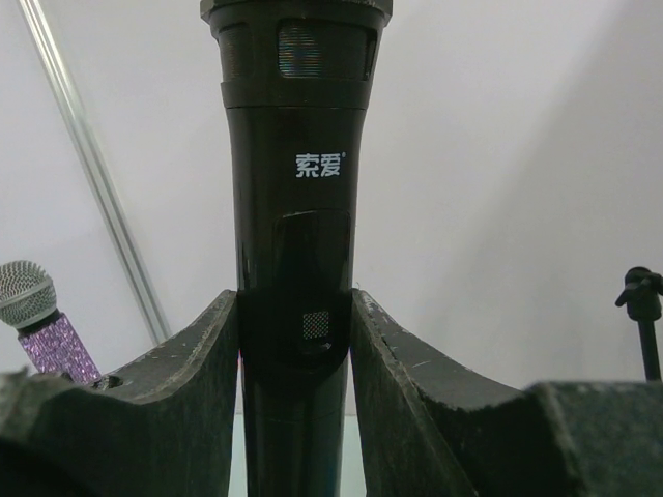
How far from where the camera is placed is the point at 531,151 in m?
0.59

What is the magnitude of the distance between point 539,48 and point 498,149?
4.93 inches

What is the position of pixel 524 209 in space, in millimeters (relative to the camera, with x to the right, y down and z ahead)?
(256, -52, 615)

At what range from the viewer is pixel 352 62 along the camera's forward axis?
0.364 ft

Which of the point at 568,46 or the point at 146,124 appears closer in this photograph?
the point at 568,46

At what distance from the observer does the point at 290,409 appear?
137mm

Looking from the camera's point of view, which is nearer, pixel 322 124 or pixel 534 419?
pixel 534 419

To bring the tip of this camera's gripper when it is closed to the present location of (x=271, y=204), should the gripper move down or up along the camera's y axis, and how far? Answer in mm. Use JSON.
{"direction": "up", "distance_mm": 29}

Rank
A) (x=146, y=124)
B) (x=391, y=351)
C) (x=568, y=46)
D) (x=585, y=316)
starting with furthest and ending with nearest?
(x=146, y=124) > (x=585, y=316) > (x=568, y=46) > (x=391, y=351)

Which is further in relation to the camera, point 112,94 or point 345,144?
point 112,94

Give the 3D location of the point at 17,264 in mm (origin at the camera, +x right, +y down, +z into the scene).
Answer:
(-259, 13, 345)

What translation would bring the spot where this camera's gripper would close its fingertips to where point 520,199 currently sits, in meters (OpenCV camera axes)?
(0.262, -0.083, 0.464)

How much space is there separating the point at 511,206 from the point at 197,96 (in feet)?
1.69

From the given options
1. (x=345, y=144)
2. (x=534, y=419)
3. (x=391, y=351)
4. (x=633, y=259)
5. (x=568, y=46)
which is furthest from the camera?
(x=633, y=259)

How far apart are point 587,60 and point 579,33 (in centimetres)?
3.2

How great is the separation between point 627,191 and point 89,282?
861 mm

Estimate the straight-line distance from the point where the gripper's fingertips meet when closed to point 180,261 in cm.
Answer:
75.9

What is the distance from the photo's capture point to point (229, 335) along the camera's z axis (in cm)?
11.1

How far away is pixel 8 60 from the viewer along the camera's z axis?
0.72 metres

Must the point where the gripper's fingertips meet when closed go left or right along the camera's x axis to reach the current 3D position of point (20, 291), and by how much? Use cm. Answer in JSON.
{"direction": "left", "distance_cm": 23.8}

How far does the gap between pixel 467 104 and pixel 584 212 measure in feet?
0.67

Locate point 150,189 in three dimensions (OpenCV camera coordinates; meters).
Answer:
(-0.345, -0.111, 0.822)

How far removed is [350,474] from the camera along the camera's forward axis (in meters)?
0.65

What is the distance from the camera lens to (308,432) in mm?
141

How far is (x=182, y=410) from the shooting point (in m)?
0.07

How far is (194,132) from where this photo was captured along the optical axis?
75.0cm

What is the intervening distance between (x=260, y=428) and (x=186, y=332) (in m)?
0.06
